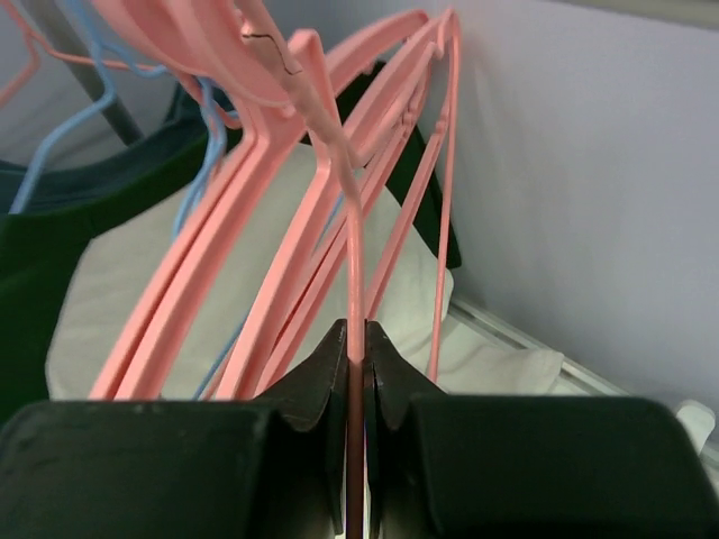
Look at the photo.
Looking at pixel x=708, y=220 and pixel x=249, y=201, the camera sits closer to pixel x=249, y=201.
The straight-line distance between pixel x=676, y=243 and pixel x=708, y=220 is 1.3 in.
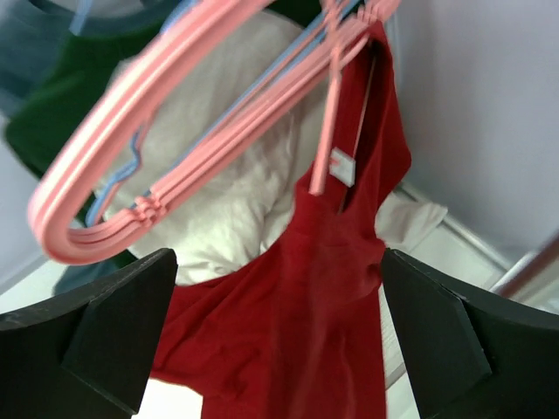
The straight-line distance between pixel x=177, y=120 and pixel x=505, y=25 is 13.2 in.
